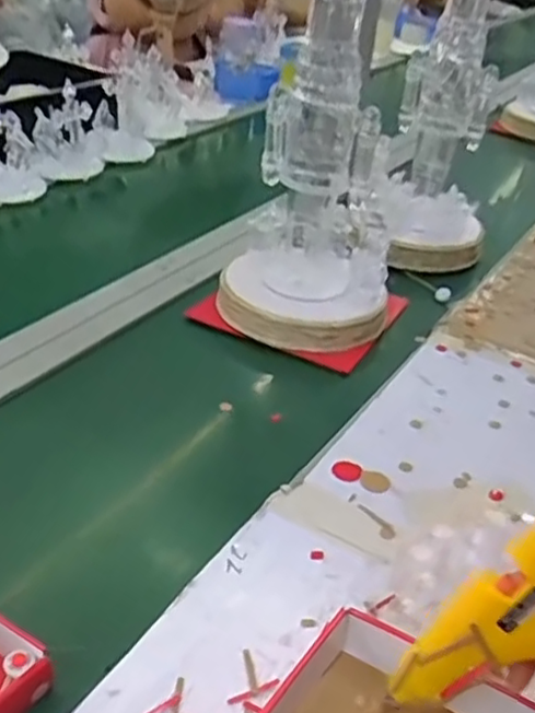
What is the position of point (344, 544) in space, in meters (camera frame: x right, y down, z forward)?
(0.065, 0.160, 0.573)

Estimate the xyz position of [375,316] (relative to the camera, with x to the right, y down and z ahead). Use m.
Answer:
(0.132, -0.041, 0.881)

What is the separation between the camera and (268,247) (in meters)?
0.951

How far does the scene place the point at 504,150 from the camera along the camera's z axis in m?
1.779

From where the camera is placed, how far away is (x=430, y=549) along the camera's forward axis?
58.2cm

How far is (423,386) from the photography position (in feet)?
2.627

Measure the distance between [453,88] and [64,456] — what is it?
688 millimetres

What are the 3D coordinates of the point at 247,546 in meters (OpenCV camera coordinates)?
(-0.017, 0.157, 0.559)

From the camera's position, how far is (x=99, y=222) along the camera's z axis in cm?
133.0

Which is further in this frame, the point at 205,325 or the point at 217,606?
the point at 205,325

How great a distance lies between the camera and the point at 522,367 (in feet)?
2.796

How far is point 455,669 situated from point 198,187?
1.317m

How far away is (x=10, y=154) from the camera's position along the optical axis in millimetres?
1181

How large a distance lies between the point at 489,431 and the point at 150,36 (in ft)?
4.199

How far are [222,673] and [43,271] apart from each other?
0.963 metres

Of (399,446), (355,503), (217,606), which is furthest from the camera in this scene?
(399,446)

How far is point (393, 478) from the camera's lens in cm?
65.7

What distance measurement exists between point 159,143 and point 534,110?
0.864 metres

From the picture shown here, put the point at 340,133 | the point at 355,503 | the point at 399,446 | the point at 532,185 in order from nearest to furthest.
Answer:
1. the point at 355,503
2. the point at 399,446
3. the point at 340,133
4. the point at 532,185

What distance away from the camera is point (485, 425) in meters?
0.752

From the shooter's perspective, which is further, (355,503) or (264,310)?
(264,310)

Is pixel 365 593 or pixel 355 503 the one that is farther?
pixel 355 503

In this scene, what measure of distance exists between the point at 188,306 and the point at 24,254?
18.40 inches
